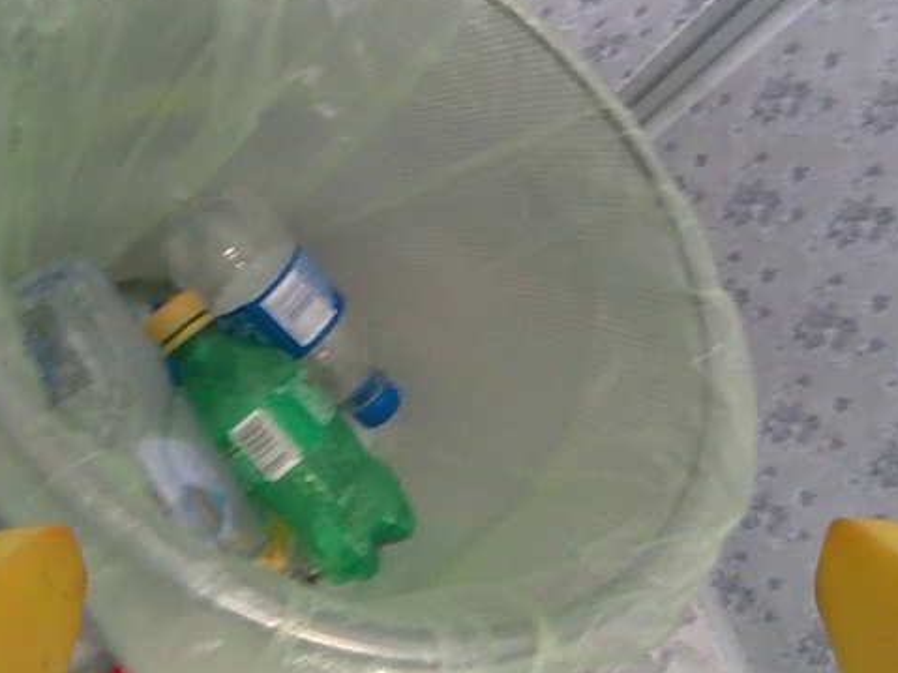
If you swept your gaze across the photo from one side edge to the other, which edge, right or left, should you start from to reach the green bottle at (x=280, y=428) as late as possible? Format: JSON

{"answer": "right"}

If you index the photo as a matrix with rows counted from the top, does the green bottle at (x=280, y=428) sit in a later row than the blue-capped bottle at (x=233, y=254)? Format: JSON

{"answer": "yes"}

